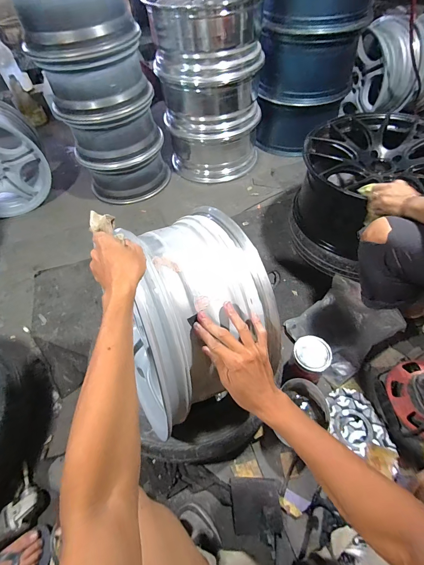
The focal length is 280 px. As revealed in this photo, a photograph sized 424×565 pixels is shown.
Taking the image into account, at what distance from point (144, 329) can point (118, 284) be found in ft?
0.274

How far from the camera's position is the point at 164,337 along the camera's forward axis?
44.2cm

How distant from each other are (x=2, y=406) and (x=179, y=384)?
0.592m

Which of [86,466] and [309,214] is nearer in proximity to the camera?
[86,466]

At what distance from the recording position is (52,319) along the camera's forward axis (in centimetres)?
106.9

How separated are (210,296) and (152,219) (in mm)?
939

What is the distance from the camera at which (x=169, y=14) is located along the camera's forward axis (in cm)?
101.1

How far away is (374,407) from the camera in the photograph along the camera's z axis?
79.3 centimetres

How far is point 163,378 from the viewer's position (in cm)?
43.8

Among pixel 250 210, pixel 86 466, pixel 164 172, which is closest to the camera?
pixel 86 466

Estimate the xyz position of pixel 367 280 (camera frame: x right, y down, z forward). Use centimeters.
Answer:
(43.2, -0.5, 79.0)

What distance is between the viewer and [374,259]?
2.269 feet

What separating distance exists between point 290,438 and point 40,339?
0.945 m

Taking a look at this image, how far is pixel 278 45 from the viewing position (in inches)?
47.67

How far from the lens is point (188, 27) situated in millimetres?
1063

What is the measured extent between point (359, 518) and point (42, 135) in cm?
225.8

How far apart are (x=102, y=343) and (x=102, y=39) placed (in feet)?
3.845

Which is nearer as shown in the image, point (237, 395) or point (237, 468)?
point (237, 395)

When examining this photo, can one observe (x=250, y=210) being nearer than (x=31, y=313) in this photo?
No

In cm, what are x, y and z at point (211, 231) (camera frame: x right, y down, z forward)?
(0.0, -10.0, 56.2)

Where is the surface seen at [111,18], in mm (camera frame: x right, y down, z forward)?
(-344, -902, 972)

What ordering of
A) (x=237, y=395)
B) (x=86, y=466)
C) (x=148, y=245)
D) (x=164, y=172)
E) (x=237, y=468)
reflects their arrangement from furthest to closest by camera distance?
(x=164, y=172) → (x=237, y=468) → (x=148, y=245) → (x=237, y=395) → (x=86, y=466)

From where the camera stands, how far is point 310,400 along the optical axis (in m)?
0.790
